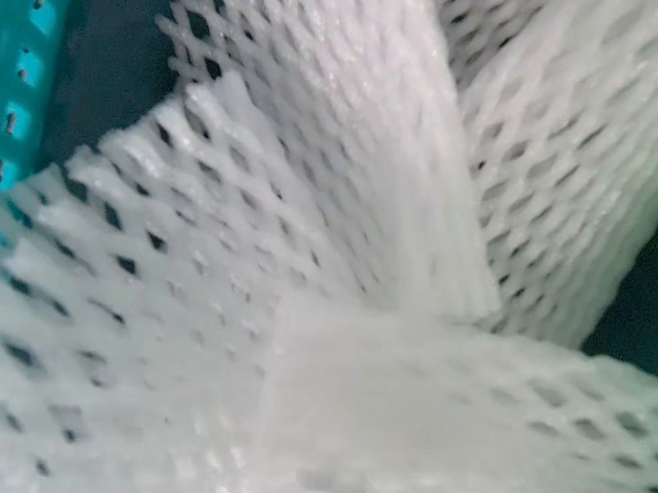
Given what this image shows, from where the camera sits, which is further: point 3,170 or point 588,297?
point 588,297

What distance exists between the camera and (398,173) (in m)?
0.10

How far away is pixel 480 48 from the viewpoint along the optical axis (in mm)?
112

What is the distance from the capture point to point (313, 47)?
0.11 metres

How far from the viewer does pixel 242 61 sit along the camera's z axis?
4.59 inches

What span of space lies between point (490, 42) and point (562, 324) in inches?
2.74

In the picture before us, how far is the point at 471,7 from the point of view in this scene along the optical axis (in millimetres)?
111

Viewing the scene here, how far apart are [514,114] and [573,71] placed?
0.01 metres

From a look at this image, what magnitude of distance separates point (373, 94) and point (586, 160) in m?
0.05

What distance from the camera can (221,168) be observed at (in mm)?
95

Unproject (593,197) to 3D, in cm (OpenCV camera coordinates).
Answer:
(6.3, -1.1, 10.8)

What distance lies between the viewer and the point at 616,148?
0.10 meters

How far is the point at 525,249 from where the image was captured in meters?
0.11

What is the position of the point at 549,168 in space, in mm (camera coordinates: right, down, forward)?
(51, -17, 105)

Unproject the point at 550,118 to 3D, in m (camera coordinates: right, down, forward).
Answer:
(0.049, -0.026, 0.101)

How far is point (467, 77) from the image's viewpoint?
11.2cm

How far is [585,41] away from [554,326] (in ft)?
0.21

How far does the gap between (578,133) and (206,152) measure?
81 millimetres

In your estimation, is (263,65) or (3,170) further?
(263,65)
